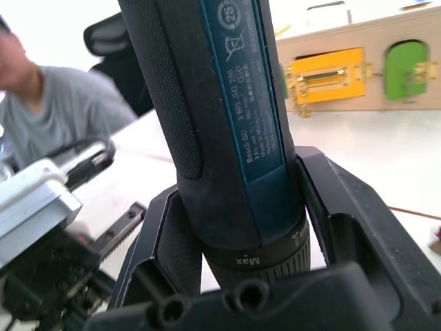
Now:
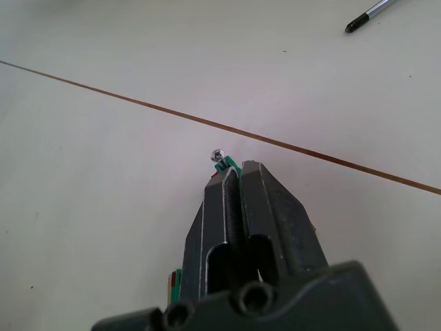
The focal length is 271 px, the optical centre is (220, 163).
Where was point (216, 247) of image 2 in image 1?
on the gripper
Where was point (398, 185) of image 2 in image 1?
out of view
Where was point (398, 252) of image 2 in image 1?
out of view
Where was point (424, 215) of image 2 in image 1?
out of view
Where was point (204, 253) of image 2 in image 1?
on the gripper
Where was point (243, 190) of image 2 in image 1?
on the gripper
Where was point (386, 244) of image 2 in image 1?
out of view
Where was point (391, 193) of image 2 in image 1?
out of view
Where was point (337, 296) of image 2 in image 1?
on the gripper
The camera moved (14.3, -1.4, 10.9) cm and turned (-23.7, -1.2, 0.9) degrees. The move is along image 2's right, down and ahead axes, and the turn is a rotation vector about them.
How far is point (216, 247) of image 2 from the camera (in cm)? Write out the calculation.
In image 1: it moves with the camera, so can't triangulate
Depth: about 6.3 cm
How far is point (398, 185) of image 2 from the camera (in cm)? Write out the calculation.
In image 1: out of view, so can't triangulate
Depth: about 11.4 cm
